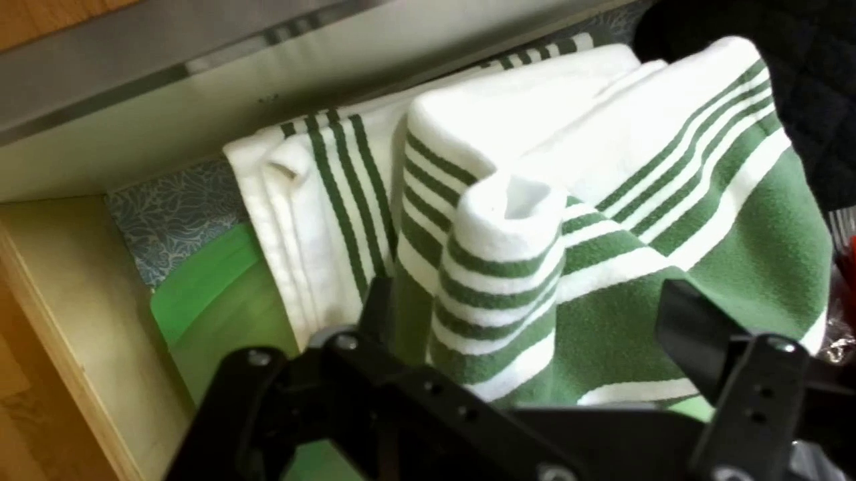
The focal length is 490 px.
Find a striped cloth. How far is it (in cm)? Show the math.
Position in the image: (604, 178)
Edge pixels: (398, 240), (819, 211)
Apparent size = sqrt((819 - 398)**2 + (240 - 211)**2) = 422 px
Physical size ~ 22.0 cm
Depth = focal length * physical size / apparent size = 490 * 22.0 / 422 = 25.5 cm
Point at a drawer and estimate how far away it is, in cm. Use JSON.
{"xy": [78, 289], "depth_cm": 26.4}
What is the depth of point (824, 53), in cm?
29.1
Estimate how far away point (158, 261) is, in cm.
33.3
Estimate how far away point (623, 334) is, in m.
0.24
